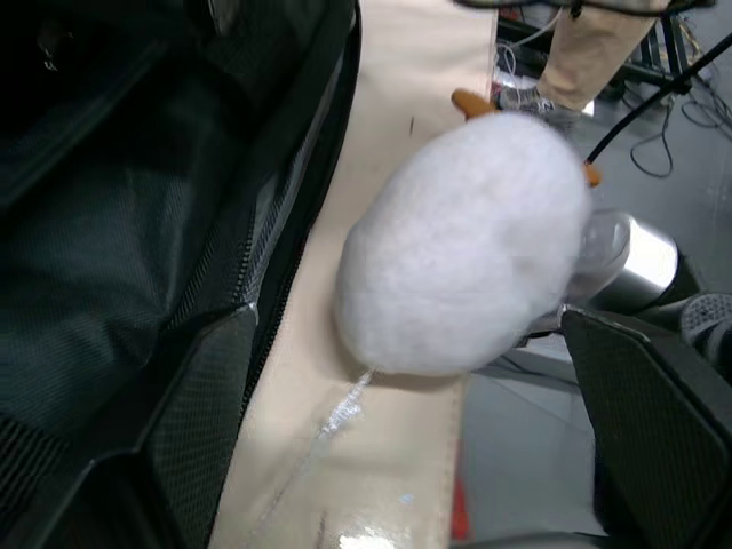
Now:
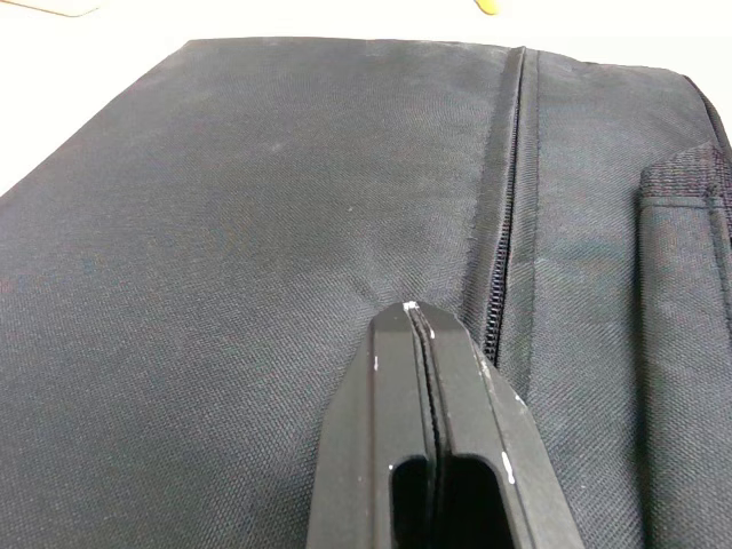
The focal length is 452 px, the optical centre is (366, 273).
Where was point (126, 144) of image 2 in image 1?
out of view
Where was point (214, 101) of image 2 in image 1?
out of view
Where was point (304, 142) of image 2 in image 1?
out of view
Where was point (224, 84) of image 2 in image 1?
out of view
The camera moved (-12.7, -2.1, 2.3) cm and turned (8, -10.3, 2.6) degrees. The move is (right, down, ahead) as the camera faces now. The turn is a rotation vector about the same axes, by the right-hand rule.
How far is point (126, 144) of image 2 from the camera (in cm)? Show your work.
Match in image 1: out of view, so can't triangulate
Depth by eye ≈ 17.3 cm
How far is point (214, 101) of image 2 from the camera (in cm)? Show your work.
Match in image 1: out of view, so can't triangulate
Depth by eye ≈ 18.8 cm
